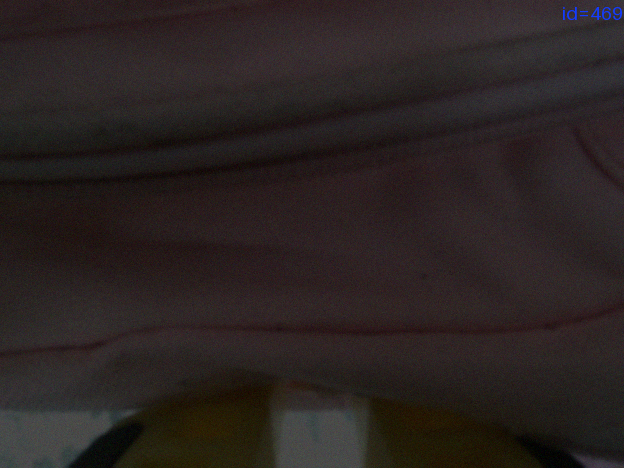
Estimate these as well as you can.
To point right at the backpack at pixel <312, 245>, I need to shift 0.002 m to the left and 0.036 m up.
